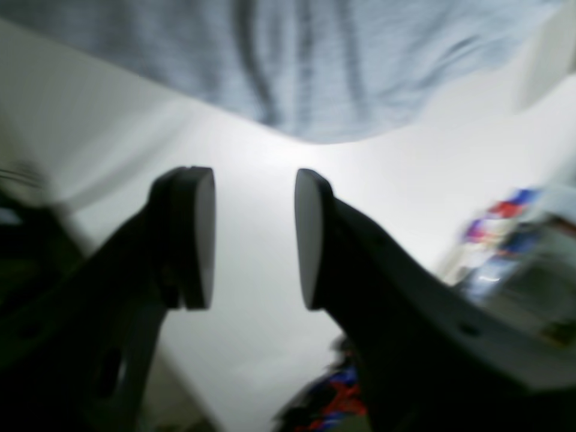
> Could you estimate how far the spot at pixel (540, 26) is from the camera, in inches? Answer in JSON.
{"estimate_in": 18.0}
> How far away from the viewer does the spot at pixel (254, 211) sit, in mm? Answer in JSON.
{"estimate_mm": 287}
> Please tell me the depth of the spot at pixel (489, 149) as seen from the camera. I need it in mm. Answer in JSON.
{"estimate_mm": 572}
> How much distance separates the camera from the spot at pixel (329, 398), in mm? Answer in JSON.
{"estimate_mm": 610}
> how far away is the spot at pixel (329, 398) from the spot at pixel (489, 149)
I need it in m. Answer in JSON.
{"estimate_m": 0.510}
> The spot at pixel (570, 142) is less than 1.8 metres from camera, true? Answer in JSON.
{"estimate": true}
